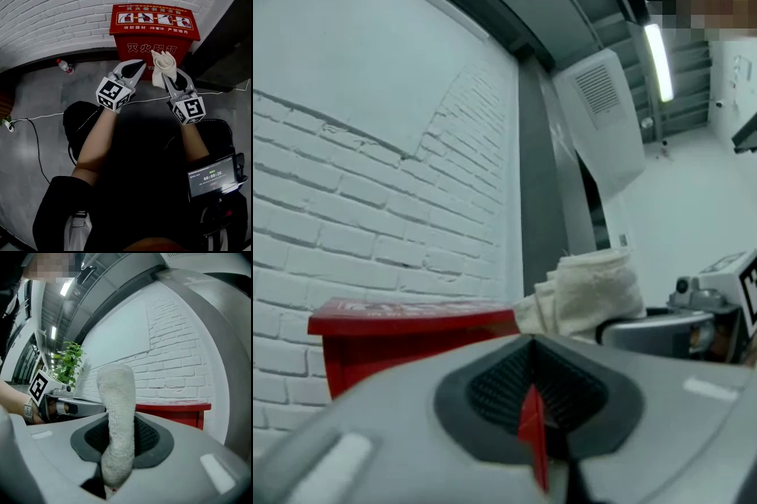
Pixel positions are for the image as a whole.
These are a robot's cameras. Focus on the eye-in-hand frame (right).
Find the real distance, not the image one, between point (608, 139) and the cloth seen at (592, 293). About 271.1cm
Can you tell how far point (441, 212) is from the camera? About 49.6cm
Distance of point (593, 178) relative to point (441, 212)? About 299.3cm
